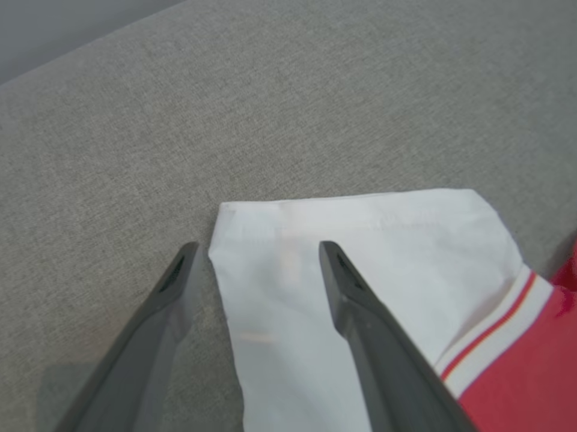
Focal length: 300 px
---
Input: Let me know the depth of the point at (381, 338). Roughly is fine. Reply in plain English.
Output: The camera is 0.07 m from the point at (381, 338).
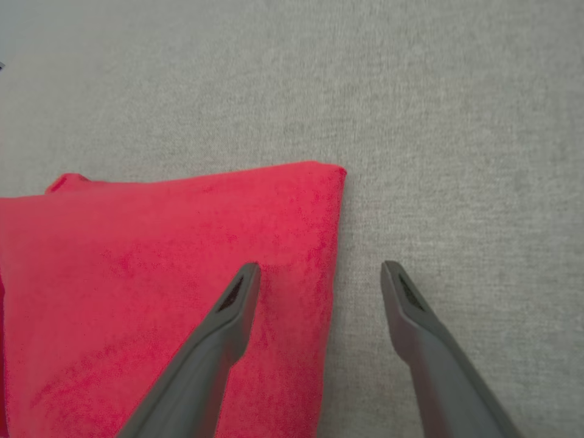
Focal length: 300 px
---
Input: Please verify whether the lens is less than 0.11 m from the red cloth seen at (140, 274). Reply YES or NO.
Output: NO
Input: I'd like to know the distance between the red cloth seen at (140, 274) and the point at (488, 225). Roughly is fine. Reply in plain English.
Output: Just about 0.15 m.
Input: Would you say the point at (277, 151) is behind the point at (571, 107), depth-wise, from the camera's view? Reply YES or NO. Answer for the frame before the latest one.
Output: NO
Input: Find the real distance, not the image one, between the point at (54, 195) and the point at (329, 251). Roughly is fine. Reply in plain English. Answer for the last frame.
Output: The distance is about 0.16 m.
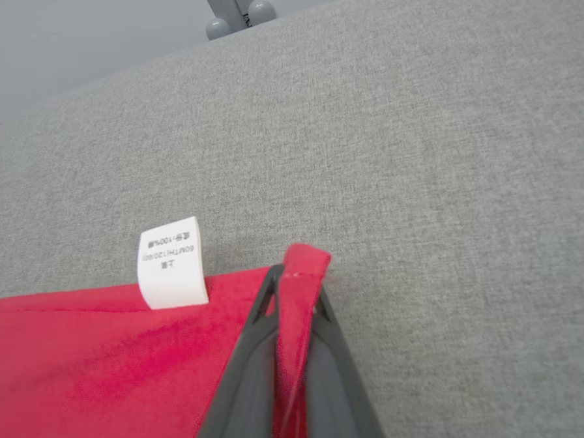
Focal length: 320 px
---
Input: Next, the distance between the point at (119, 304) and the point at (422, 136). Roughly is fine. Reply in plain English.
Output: Around 0.16 m.
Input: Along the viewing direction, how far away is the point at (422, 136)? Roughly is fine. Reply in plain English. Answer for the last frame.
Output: Estimated at 0.15 m.
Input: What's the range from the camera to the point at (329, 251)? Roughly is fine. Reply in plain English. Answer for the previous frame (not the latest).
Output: Depth: 0.12 m.
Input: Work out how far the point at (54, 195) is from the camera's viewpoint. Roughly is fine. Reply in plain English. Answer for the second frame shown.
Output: The depth is 0.18 m.
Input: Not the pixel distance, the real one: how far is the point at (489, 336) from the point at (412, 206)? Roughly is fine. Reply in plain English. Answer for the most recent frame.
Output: About 0.06 m apart.
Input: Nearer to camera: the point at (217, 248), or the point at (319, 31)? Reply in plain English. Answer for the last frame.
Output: the point at (217, 248)
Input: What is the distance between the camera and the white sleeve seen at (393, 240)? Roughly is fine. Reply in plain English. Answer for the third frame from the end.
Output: Close to 0.14 m.
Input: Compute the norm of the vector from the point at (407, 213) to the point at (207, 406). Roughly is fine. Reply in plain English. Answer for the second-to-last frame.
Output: About 0.09 m.
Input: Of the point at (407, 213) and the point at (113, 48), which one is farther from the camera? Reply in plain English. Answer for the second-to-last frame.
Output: Farther: the point at (113, 48)
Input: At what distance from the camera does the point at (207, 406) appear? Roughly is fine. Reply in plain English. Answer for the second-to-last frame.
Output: Looks like 0.06 m.
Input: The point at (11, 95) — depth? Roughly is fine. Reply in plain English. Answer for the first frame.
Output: 0.14 m.
